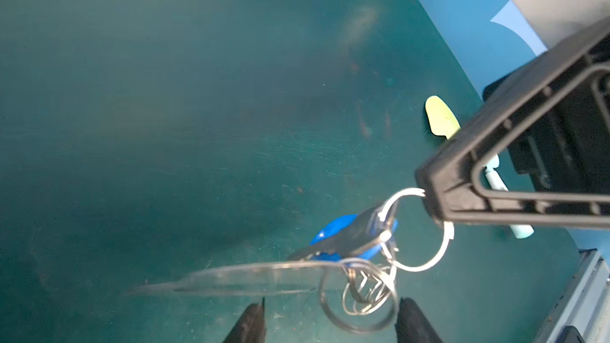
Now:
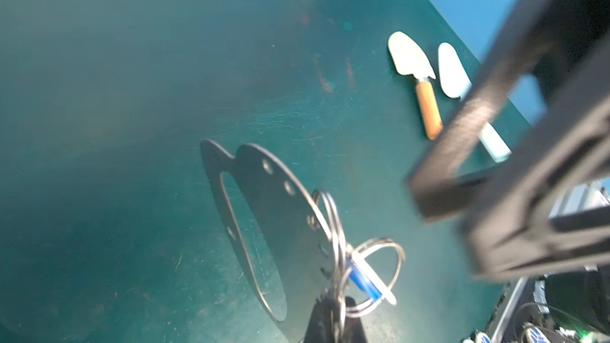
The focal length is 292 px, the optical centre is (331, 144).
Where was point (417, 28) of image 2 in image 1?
[453, 97]
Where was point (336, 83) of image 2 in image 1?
[374, 129]
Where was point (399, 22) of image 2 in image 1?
[437, 88]
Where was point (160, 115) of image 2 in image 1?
[217, 124]
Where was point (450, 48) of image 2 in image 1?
hidden
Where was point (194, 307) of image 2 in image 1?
[213, 313]
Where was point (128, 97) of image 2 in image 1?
[194, 102]
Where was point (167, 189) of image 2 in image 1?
[211, 192]
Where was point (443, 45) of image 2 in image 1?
hidden
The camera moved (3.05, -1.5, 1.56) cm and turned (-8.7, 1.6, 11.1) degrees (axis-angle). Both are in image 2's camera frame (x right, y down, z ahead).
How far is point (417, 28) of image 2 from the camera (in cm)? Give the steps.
In image 1: (453, 97)
Lens distortion: small, but non-square pixels can throw off triangulation
Estimated depth ~ 50.9 cm
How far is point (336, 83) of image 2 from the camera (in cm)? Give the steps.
In image 1: (374, 129)
Lens distortion: small
Without the rotation = (374, 129) rotated by (8.7, -1.6, -11.1) degrees = (358, 77)
Disparity in x = 358 - 336 = 22 px
Pixels from centre = 358 - 331 = 27 px
Depth = (focal length * move right - pixels from centre * move ahead) / disparity = (292 * 3.05 - 27 * 1.56) / 22 = (890.6 - 42.12) / 22 = 848.48 / 22 = 38.6 cm
